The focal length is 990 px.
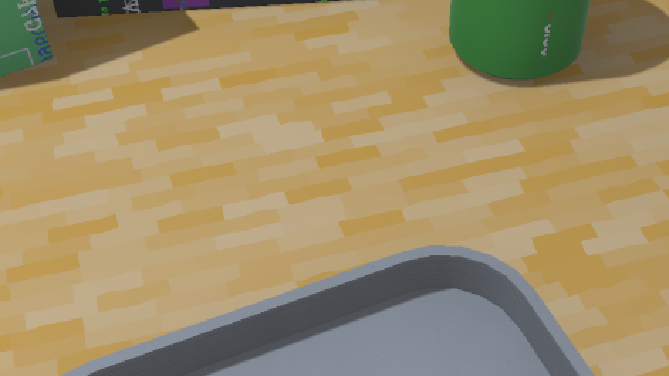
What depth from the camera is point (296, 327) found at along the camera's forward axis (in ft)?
1.309

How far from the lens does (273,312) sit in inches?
15.23

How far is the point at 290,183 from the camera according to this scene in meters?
0.464

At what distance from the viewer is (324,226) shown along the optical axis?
44.6 centimetres
